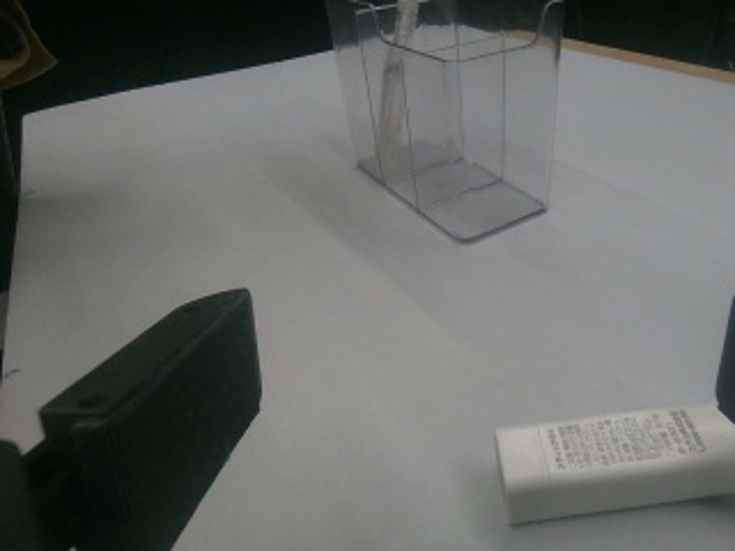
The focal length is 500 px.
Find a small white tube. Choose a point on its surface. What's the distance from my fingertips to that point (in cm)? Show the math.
Where the fingertips would meet: at (473, 313), depth ≈ 11.2 cm
Small white tube: at (637, 458), depth ≈ 12.7 cm
Forward = object depth - fingertip depth = 12.7 - 11.2 = 1.5 cm
Right of the fingertips ≈ 4.3 cm
Down from the fingertips ≈ 3.8 cm
Total distance = √(forward² + right² + down²) = √(1.5² + 4.3² + 3.8²) = 5.9 cm
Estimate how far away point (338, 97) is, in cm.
44.7
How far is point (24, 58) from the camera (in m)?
0.292
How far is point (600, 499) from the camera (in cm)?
13.0
